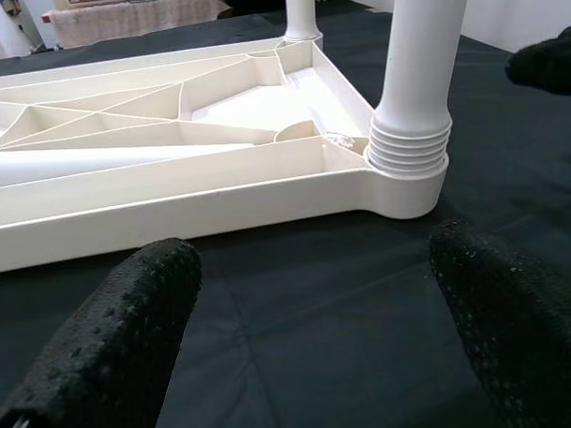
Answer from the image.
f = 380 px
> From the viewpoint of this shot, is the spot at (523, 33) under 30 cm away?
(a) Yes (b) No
b
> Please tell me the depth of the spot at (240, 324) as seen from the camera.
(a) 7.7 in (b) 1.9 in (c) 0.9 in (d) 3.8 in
a
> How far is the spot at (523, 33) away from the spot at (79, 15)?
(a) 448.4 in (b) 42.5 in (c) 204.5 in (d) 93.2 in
b
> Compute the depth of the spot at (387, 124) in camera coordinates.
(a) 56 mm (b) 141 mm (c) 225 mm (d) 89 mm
c
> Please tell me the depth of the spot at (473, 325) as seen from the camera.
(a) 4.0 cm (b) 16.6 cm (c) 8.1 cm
c
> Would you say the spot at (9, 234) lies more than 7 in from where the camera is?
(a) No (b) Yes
b
